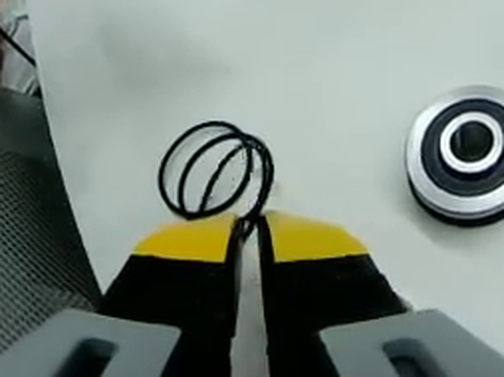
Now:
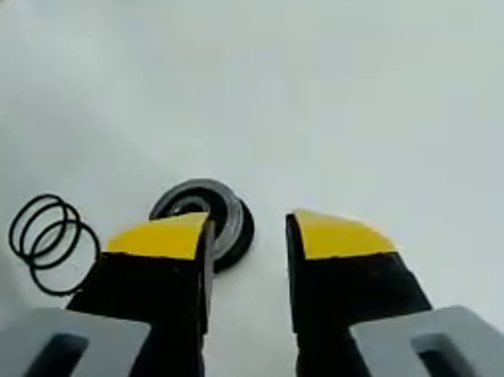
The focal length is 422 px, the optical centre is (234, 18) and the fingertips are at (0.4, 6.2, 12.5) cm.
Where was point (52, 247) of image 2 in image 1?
[225, 187]
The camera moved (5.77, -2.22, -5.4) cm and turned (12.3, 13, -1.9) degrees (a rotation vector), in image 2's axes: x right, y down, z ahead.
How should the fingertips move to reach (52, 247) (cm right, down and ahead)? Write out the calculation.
Same point in image 1: (225, 187)
Lens distortion: too large to triangulate
Depth ≈ 18.2 cm
Right of the camera ≈ -9.5 cm
Down from the camera ≈ 11.9 cm
From the fingertips = (right, down, depth) − fingertips = (-9.5, 11.9, 18.2) − (0.4, 6.2, 12.5) = (-9.9, 5.7, 5.7) cm
Would the fingertips close on that exact spot? no
